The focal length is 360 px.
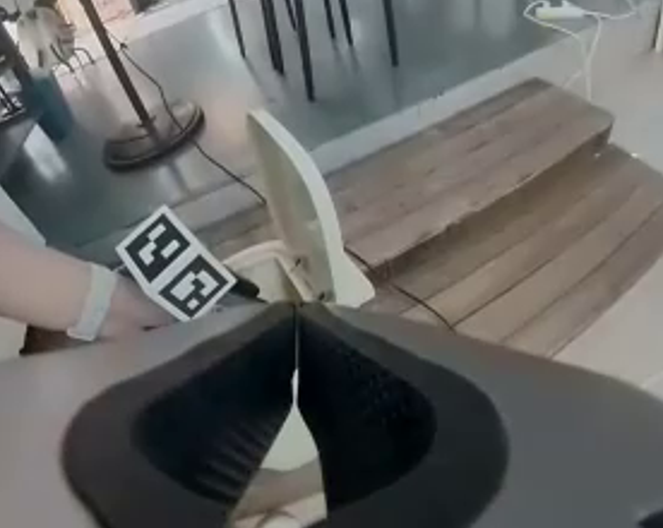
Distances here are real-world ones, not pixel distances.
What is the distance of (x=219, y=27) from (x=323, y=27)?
2.738ft

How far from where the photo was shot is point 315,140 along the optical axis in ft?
3.27

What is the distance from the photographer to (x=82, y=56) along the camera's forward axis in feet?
6.66

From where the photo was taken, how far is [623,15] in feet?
3.62

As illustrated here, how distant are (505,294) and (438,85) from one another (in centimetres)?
66.4

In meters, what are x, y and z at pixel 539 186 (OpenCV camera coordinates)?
(0.576, -0.181, 0.931)

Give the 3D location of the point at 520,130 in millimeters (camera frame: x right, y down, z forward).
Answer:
(580, -365, 988)

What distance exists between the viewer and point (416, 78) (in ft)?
3.56

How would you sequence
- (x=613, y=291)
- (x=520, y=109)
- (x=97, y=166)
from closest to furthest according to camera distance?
(x=613, y=291), (x=520, y=109), (x=97, y=166)

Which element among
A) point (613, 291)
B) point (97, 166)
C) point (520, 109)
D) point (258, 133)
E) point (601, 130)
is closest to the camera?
point (258, 133)

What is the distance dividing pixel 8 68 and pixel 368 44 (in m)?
1.56

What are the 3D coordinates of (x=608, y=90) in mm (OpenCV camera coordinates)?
(1215, -636, 1235)

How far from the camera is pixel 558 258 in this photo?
86.8 centimetres

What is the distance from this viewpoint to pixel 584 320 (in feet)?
2.57

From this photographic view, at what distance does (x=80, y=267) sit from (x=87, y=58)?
2.83 m

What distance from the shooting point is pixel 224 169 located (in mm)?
1001

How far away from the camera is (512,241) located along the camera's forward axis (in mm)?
917

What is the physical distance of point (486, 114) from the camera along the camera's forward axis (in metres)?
1.06

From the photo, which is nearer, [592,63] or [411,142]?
[411,142]

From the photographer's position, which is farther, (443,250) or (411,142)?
(411,142)

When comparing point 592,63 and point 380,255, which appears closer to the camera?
point 380,255

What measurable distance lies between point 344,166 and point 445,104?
15.15 inches

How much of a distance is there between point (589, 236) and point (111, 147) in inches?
60.74
